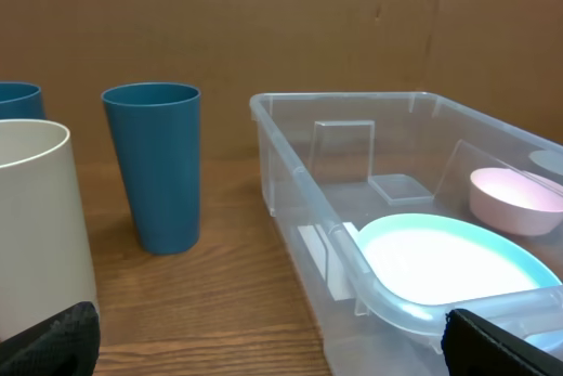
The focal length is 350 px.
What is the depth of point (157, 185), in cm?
33.3
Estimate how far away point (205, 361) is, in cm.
27.0
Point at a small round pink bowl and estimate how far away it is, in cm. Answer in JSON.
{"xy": [516, 205], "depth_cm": 36.4}
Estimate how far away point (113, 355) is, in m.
0.27
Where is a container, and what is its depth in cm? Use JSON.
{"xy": [372, 156], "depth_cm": 52.6}
